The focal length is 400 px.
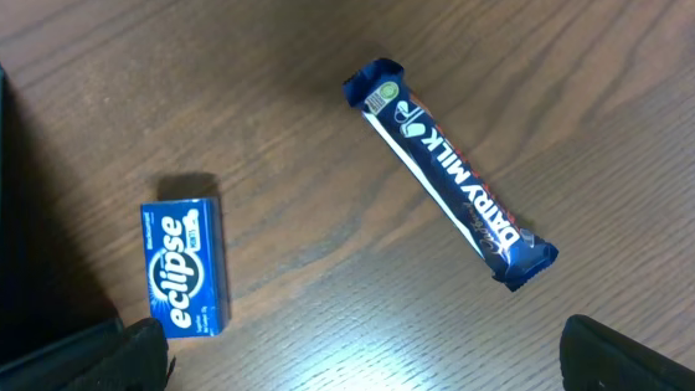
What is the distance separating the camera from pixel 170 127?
0.248 m

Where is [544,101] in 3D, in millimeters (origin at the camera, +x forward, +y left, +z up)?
(234, -116, 56)

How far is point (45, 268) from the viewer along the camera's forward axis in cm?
25.2

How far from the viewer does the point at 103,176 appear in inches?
9.86

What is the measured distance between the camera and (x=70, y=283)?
251mm

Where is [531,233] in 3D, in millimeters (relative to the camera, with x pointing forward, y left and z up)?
(220, -102, -21)

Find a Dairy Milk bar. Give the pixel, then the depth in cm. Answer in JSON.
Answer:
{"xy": [452, 174], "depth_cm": 20.8}

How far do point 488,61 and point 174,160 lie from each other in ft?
0.649

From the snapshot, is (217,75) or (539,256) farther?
(217,75)

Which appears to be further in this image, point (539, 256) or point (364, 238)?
point (364, 238)

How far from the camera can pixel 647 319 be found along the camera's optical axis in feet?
0.752

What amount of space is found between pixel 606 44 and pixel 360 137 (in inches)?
6.08

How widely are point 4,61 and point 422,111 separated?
260 mm

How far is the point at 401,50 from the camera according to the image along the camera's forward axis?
240 millimetres

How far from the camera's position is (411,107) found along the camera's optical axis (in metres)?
0.212

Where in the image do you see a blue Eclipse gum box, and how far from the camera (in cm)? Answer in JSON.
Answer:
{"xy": [186, 268], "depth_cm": 22.4}

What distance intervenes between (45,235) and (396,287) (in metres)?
0.220

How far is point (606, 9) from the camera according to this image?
0.232 metres
